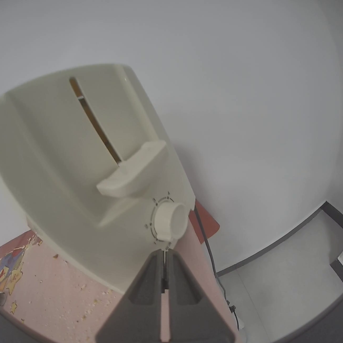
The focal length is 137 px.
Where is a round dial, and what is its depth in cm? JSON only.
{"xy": [170, 221], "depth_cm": 9.2}
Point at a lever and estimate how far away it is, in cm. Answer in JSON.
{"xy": [131, 175], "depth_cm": 6.5}
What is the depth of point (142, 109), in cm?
9.5
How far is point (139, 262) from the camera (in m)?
0.086
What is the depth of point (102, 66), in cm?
7.1
